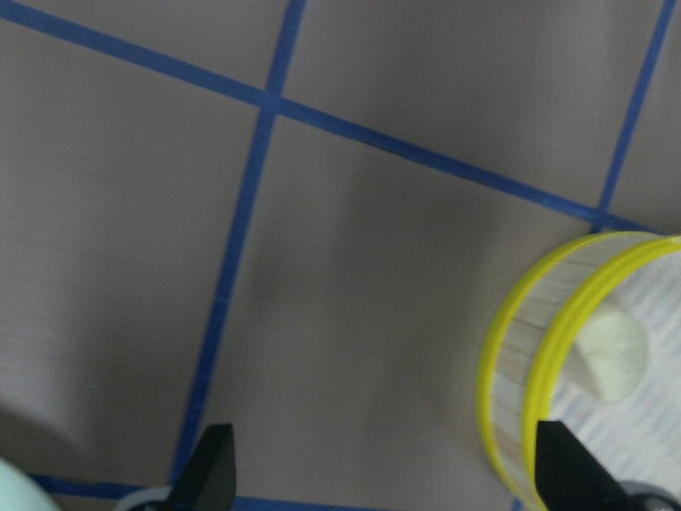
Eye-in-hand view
[INFO] more remote of pixel 1,402 and pixel 592,113: Pixel 592,113
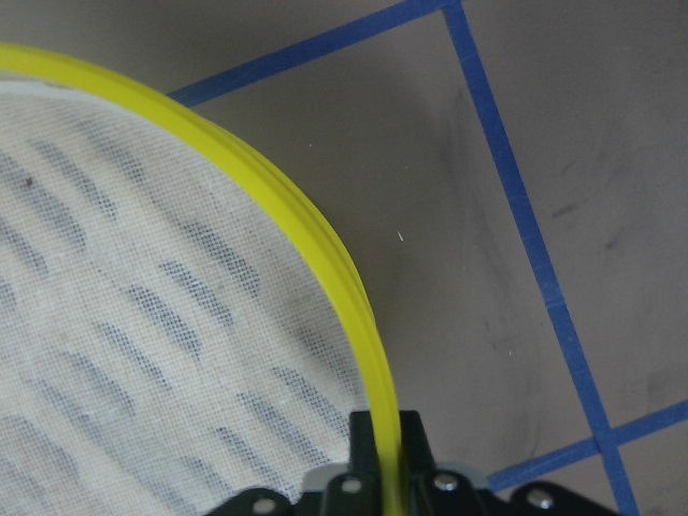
[INFO] more remote of pixel 249,180 and pixel 24,380: Pixel 24,380
